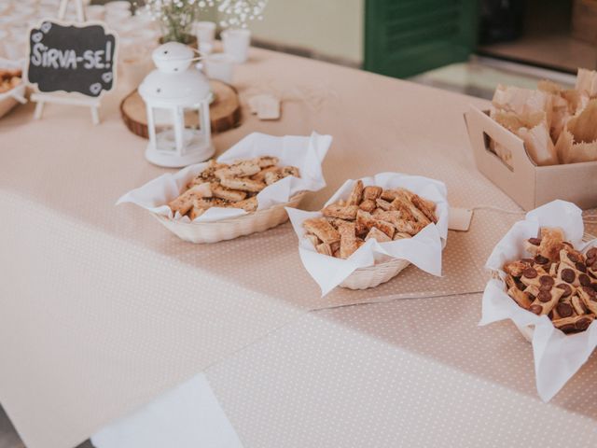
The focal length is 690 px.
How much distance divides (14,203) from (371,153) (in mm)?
814

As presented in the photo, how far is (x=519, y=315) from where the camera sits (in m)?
0.94

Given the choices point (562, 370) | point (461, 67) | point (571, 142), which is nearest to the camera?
point (562, 370)

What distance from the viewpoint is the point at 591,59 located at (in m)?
4.78

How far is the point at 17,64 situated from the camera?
198 centimetres

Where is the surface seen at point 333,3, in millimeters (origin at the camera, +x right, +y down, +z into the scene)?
(222, -1401, 4367)

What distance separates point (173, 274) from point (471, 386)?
571 millimetres

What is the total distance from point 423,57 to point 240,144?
3.13 m

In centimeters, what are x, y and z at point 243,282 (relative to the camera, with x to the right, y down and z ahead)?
(-9, 10, 120)

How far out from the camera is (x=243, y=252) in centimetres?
127

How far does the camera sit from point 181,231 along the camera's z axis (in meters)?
1.26

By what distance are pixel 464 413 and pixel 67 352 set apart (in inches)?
36.4

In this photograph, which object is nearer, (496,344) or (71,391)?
(496,344)

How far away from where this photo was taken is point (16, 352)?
5.50ft

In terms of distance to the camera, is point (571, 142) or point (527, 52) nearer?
point (571, 142)

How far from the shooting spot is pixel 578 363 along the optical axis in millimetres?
896

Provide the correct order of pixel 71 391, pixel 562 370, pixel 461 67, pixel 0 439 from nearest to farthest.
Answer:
pixel 562 370 → pixel 71 391 → pixel 0 439 → pixel 461 67

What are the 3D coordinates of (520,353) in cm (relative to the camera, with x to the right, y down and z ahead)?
(33, 19, 101)

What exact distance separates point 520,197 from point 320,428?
609 millimetres

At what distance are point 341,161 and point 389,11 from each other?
270 cm

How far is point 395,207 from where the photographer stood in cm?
120

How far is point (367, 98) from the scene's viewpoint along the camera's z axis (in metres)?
1.97

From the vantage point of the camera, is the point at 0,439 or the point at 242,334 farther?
the point at 0,439
